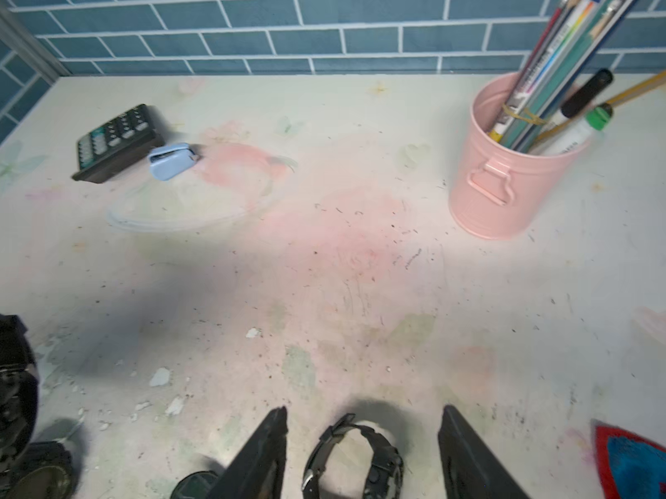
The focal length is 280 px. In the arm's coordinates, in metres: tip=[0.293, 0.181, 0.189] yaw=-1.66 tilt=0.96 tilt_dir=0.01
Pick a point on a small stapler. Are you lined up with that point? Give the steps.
Small stapler: at (170, 159)
Where the gripper would land if it went straight down: (385, 420)
Error right in the picture ≈ -0.289 m
Error up in the picture ≈ 0.301 m
Picture right, in the arm's axes = (cos(yaw), sin(yaw)) = (cos(-1.66), sin(-1.66)) = (-0.089, -0.996)
Picture up, in the arm's axes = (-sin(yaw), cos(yaw)) = (0.996, -0.089)
Move = error right × picture right + error up × picture up = -0.289 × (-0.089, -0.996) + 0.301 × (0.996, -0.089) = (0.326, 0.261) m
New position = tip + move = (0.293, 0.181) + (0.326, 0.261) = (0.619, 0.442) m
Distance to move = √(0.326² + 0.261²) = 0.418 m
Lined up (within 0.02 m)? 0.418 ≥ 0.02, so no
